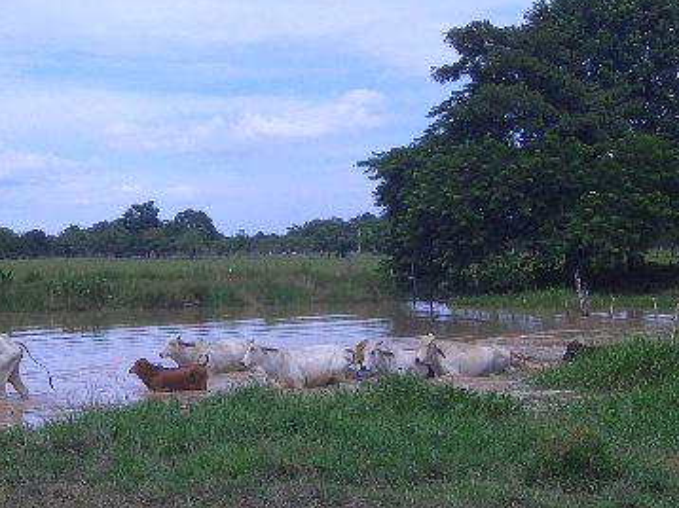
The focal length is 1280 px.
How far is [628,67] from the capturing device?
147ft

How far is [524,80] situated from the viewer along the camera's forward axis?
43321mm

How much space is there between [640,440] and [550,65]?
3299 centimetres

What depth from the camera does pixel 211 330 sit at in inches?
1298

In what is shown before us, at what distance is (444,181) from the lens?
136 ft

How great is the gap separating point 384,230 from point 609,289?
8766 millimetres

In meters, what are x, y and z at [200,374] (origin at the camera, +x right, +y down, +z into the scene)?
(-2.06, 1.78, 18.84)

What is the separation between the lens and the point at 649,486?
9880 mm

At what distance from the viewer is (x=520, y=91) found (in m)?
42.2

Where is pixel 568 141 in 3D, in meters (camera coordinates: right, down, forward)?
(7.36, -3.62, 41.34)

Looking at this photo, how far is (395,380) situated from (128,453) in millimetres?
4161

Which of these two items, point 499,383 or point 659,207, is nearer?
point 499,383

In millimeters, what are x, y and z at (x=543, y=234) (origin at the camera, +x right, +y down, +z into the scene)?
(6557, -635, 41148)

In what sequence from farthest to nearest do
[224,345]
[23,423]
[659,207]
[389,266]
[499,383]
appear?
[389,266], [659,207], [224,345], [499,383], [23,423]

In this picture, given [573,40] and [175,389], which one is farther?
[573,40]

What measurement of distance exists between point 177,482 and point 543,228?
105 feet

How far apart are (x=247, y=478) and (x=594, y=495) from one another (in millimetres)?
2762

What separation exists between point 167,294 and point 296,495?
34.7m

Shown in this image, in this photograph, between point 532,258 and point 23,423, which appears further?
point 532,258

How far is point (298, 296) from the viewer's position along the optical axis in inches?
1788

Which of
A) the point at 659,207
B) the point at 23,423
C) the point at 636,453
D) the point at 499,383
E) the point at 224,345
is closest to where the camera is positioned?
the point at 636,453

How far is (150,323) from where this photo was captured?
36.8 m

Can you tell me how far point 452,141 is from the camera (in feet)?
145
